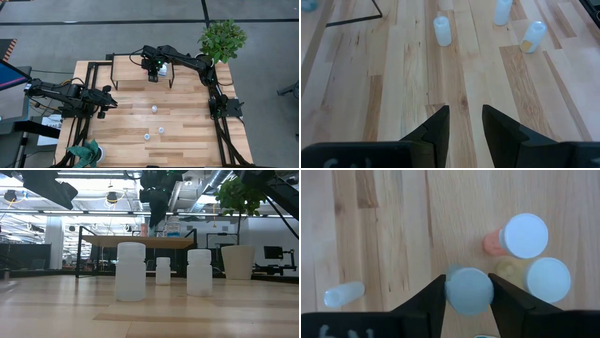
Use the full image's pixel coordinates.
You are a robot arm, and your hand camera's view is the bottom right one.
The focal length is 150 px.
How far does the TCP still need to travel forward to reach the level of the small pale bottle at (344,294)? Answer in a sentence.
Answer: The approach-axis offset between the TCP and the small pale bottle at (344,294) is 9.9 cm.
What lateral correction lines the TCP up with the white cap at (547,280)? Answer in a sentence.
Answer: Relative to the jaws, the side-to-side position of the white cap at (547,280) is 4.7 cm to the right.
Estimate the sideways and vertical offset of the small pale bottle at (344,294) from the gripper's line of sight. Answer in a sentence.
Answer: For a straight-on approach to the small pale bottle at (344,294), shift the end effector 17.6 cm to the left and 8.2 cm down.
Give me the depth of the pale blue cap at (469,291). Answer in a sentence.
Answer: The pale blue cap at (469,291) sits 8.6 cm from the camera.
